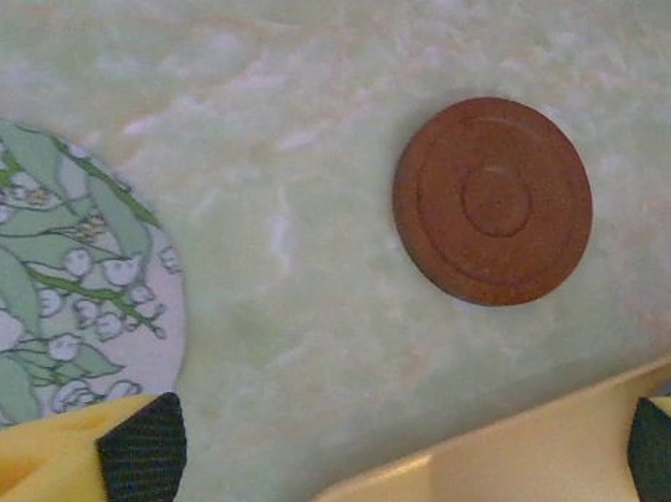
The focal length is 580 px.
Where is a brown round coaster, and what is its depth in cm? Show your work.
Position in the image: (494, 207)
Opposite edges: (492, 99), (492, 304)
Apparent span = 304 − 99 = 205 px
True span ≈ 10.8 cm
Depth = focal length × true span / apparent span = 580 × 10.8 / 205 = 30.6 cm
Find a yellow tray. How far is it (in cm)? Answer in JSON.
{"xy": [533, 486], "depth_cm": 28.0}
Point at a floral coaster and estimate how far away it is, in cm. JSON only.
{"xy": [56, 311], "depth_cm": 23.8}
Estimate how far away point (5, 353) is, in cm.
23.0
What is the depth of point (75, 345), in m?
0.24
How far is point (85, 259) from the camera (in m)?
0.24
